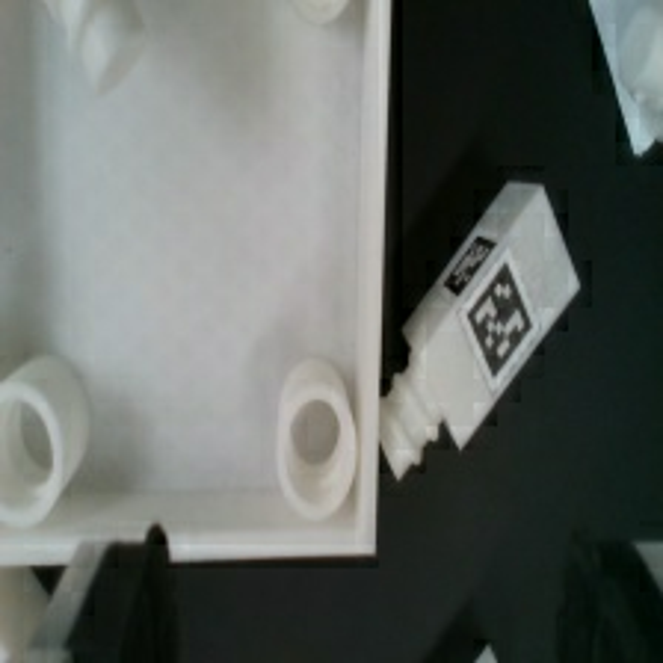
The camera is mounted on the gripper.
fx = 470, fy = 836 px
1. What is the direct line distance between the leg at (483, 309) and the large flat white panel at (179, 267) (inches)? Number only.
5.1
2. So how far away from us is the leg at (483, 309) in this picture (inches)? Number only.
7.6
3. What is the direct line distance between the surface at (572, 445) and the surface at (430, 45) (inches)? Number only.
5.2
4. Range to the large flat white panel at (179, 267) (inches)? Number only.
8.0
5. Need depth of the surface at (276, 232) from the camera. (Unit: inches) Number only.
8.1
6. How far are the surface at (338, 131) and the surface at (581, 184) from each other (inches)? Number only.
4.6
